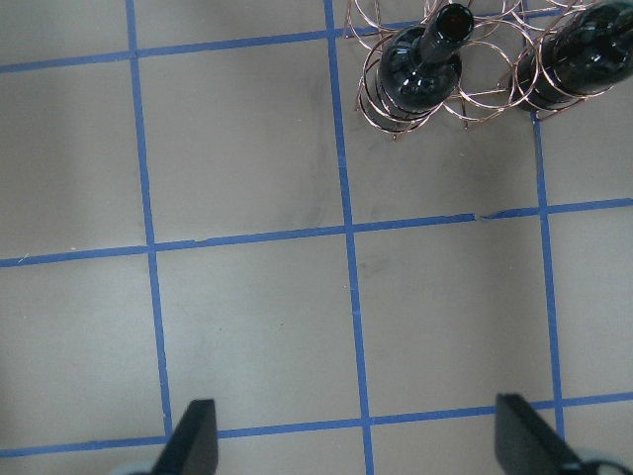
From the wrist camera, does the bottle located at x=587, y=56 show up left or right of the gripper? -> Right.
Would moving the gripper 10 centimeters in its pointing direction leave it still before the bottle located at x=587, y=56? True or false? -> True.
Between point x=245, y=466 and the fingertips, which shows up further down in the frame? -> Point x=245, y=466.
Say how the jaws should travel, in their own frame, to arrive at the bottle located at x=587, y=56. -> 22.1 centimeters right, 19.3 centimeters up and 25.2 centimeters forward.
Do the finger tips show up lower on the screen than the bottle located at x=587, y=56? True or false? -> True.
